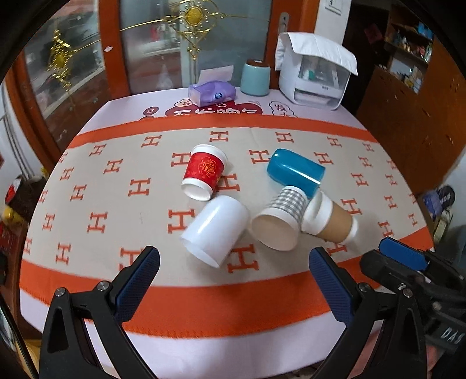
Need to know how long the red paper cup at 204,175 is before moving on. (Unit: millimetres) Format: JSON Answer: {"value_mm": 98}
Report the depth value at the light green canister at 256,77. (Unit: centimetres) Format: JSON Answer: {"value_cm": 53}
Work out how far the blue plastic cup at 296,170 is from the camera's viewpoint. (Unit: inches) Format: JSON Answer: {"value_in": 12}
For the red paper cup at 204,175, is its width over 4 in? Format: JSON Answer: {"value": false}
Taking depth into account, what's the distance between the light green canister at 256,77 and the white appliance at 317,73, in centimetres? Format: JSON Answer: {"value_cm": 23}
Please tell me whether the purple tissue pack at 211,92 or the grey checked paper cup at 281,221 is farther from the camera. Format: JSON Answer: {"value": "purple tissue pack"}
